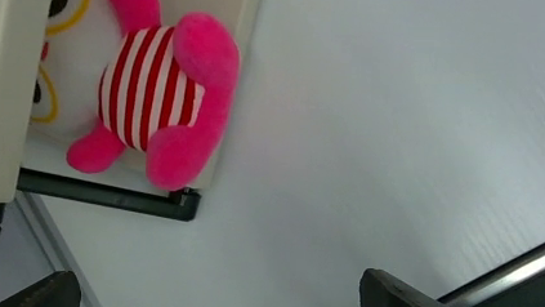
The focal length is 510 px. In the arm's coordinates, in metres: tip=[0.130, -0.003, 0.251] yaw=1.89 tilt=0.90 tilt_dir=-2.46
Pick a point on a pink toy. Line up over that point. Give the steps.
Pink toy: at (165, 83)
Going straight down, the gripper lands at: (355, 231)
Gap right in the image ≈ -0.103 m
Gap up in the image ≈ 0.097 m
Image right, in the arm's axes = (cos(yaw), sin(yaw)) = (cos(1.89), sin(1.89)) = (-0.314, 0.949)
Image up, in the arm's axes = (-sin(yaw), cos(yaw)) = (-0.949, -0.314)
Move = gap right · image right + gap up · image up = -0.103 · (-0.314, 0.949) + 0.097 · (-0.949, -0.314) = (-0.060, -0.128) m
Goal = tip + move = (0.130, -0.003) + (-0.060, -0.128) = (0.070, -0.131) m
Length of the move = √((-0.060)² + (-0.128)²) = 0.141 m
Lined up before the move (within 0.02 m)? 0.141 ≥ 0.02, so no
